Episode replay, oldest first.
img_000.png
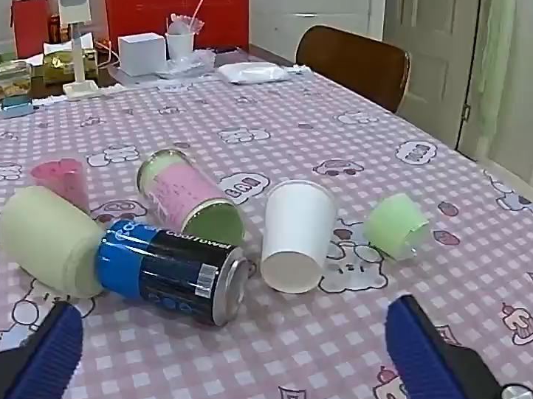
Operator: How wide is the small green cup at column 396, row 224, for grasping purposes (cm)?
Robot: Maybe 6.0 cm.
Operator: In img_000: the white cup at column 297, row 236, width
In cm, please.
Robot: About 6.0 cm across.
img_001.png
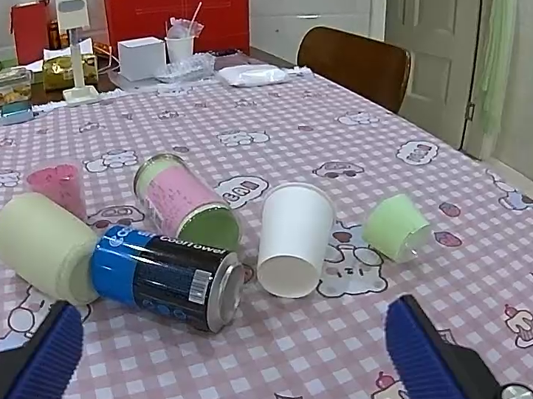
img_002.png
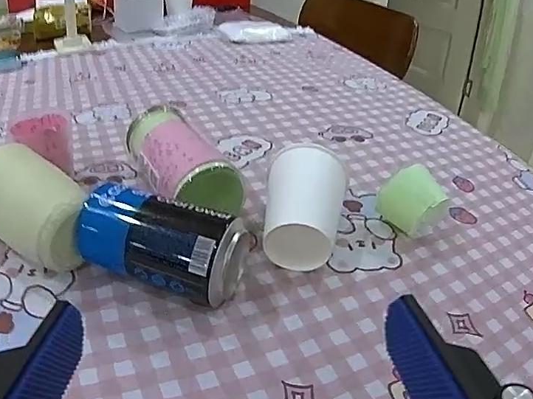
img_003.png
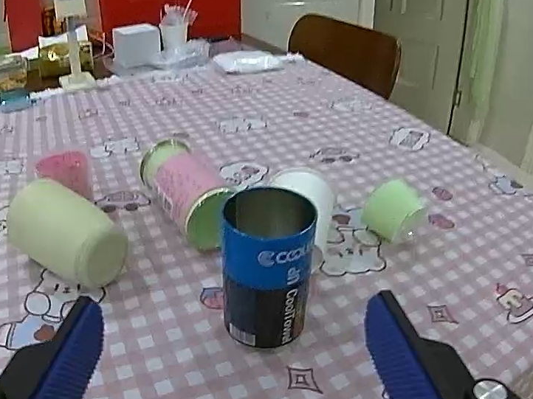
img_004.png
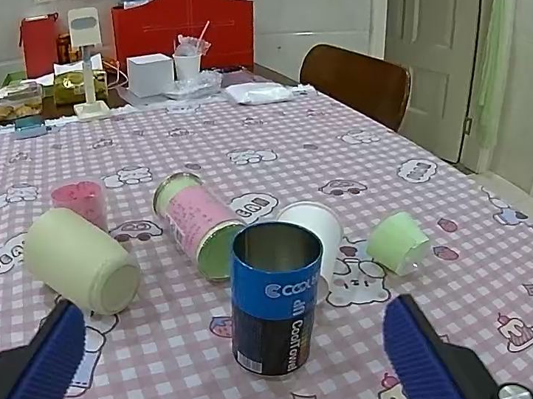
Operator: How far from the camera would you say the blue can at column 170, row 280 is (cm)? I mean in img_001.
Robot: 33.3 cm.
